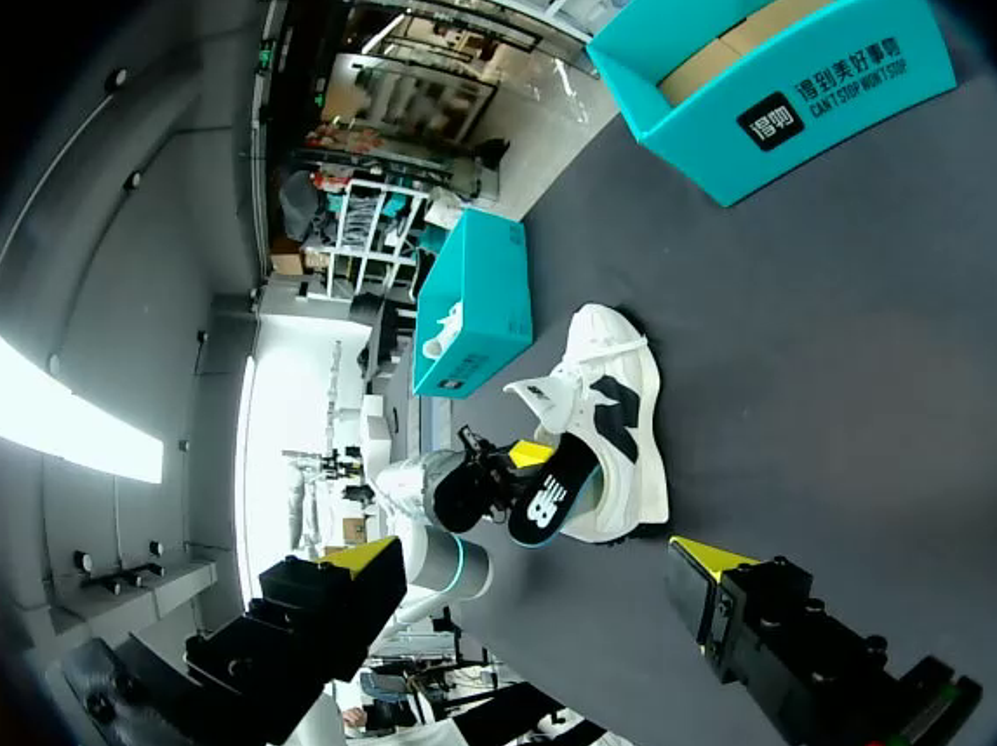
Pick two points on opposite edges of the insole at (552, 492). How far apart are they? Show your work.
True size ≈ 4.3 cm
Opposite edges: (535, 480), (572, 506)
Size in the image = √((572 - 535)² + (506 - 480)²) = 45 px
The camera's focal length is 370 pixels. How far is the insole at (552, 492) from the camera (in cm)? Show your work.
Distance = focal length × true size / size in the image = 370 × 4.3 / 45 = 35.4 cm
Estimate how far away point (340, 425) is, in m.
4.02
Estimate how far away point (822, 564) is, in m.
0.22
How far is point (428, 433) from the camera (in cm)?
139.8
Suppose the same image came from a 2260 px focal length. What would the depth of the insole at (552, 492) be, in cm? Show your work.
Distance = focal length × true size / size in the image = 2260 × 4.3 / 45 = 216.0 cm
